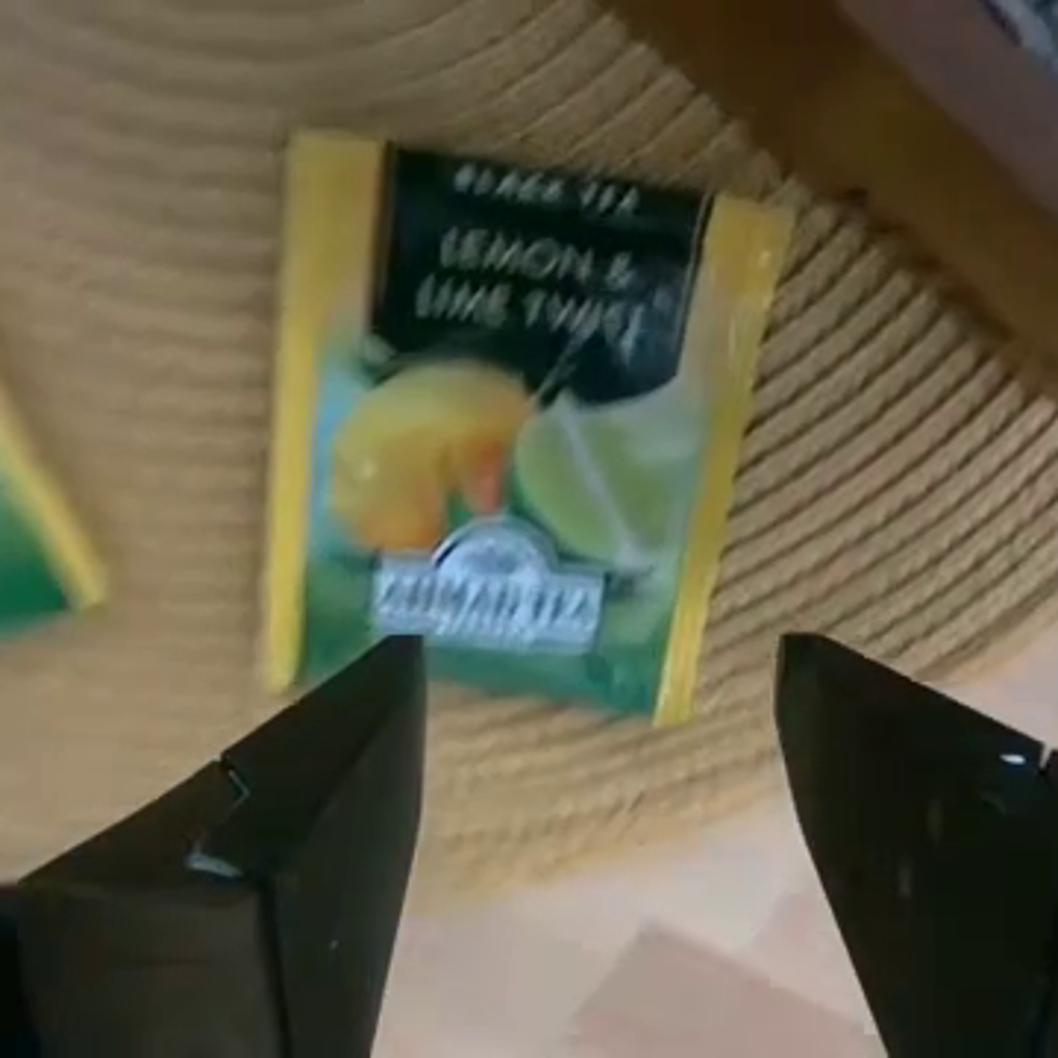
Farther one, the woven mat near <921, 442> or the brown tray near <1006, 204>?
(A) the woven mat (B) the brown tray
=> (A) the woven mat
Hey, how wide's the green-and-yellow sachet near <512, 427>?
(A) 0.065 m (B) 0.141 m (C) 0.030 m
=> (A) 0.065 m
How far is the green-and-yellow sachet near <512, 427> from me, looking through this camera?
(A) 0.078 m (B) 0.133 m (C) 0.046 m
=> (B) 0.133 m
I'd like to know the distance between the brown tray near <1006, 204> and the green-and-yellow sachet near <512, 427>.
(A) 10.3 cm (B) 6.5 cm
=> (B) 6.5 cm
